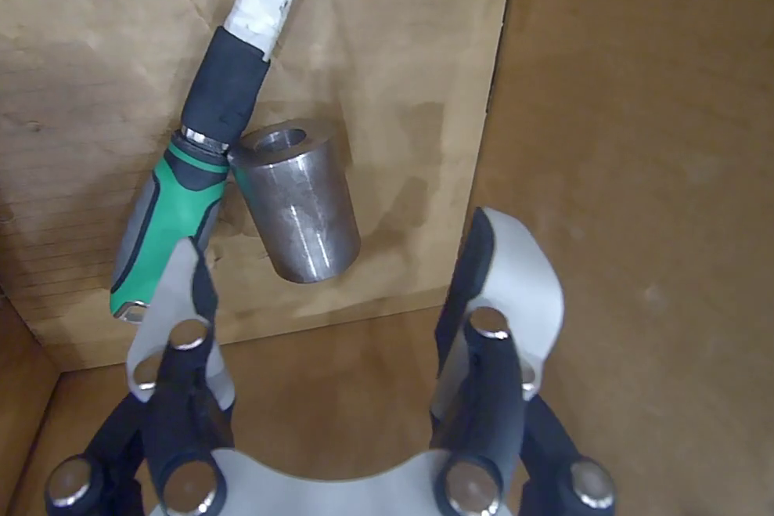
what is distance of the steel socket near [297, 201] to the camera 5 inches or so.
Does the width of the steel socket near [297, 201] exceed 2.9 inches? no
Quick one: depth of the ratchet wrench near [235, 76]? I'd estimate 5 inches.
